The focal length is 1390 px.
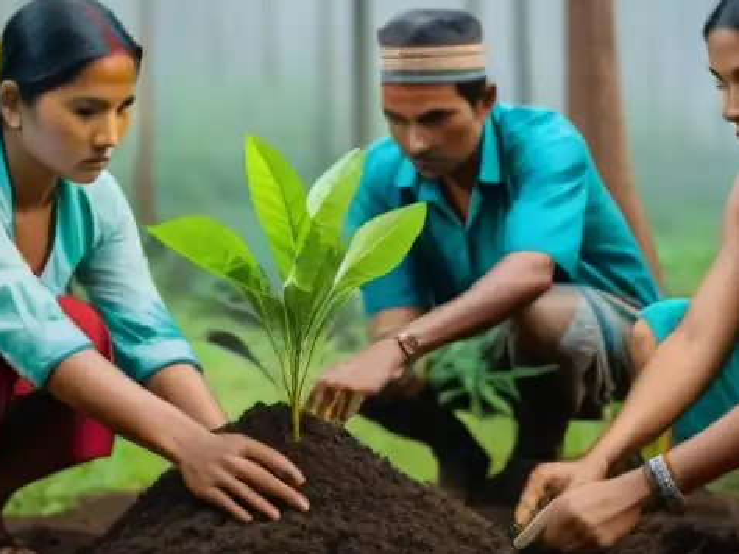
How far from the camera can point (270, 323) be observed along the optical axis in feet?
7.67

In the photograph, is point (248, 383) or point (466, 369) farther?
point (248, 383)

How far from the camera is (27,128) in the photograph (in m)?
2.41

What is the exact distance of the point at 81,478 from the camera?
416 cm

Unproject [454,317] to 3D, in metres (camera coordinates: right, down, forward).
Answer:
(0.16, 0.08, 2.76)

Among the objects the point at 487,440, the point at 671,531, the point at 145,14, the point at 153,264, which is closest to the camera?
the point at 671,531

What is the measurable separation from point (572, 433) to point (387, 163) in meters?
2.43

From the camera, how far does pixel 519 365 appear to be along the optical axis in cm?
316

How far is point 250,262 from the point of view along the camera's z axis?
2.24 meters

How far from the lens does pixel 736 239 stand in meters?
2.62

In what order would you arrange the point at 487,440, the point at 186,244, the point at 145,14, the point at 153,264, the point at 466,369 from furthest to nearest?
the point at 145,14 → the point at 153,264 → the point at 487,440 → the point at 466,369 → the point at 186,244

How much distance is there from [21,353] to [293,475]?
0.50 meters

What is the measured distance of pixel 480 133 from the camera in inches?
120

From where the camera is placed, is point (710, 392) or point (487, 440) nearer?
point (710, 392)

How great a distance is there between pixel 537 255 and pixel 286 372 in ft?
2.52

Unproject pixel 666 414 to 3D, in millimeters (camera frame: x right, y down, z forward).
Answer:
(509, 233, 2488)

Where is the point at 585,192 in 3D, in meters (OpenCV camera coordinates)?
(0.46, -0.18, 3.01)

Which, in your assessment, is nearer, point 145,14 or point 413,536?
point 413,536

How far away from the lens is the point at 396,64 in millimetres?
2858

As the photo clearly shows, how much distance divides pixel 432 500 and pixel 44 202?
0.92 meters

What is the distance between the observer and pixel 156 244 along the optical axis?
804cm

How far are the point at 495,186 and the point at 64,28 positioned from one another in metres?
1.12

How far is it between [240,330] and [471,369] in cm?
352
